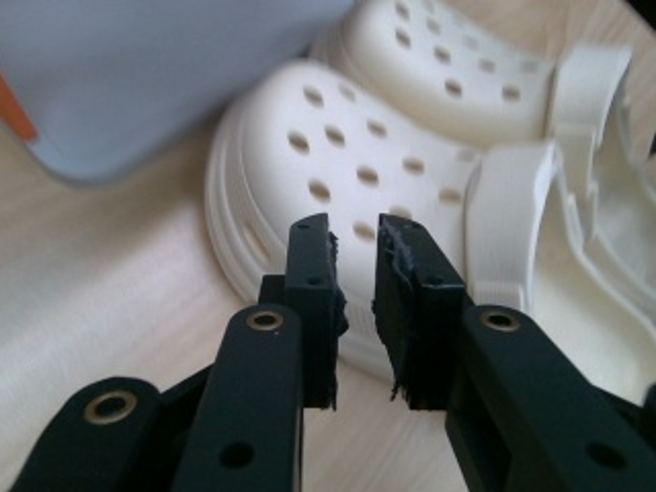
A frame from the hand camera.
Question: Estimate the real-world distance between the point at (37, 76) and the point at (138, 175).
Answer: 2.6 inches

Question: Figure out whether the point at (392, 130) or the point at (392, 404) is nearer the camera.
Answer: The point at (392, 130)

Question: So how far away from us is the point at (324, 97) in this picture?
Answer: 7.7 inches

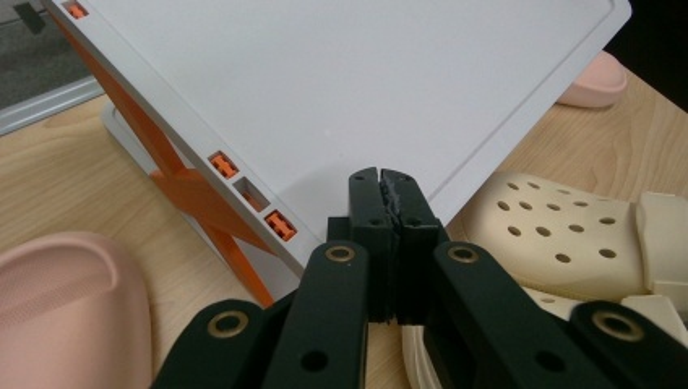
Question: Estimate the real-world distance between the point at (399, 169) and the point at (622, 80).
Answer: 17.9 inches

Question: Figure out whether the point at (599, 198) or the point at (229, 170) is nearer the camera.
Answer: The point at (229, 170)

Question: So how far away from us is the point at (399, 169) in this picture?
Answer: 4.1 inches

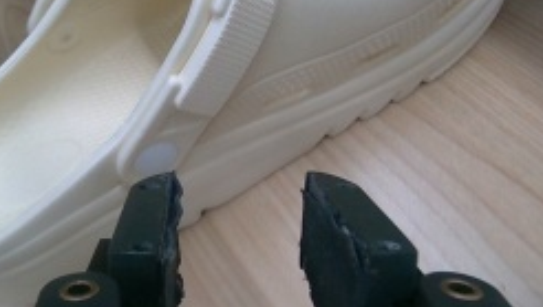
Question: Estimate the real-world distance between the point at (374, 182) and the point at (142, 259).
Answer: 5.5 inches

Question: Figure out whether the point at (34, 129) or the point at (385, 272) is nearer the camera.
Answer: The point at (385, 272)

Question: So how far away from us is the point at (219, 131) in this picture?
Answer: 6.5 inches

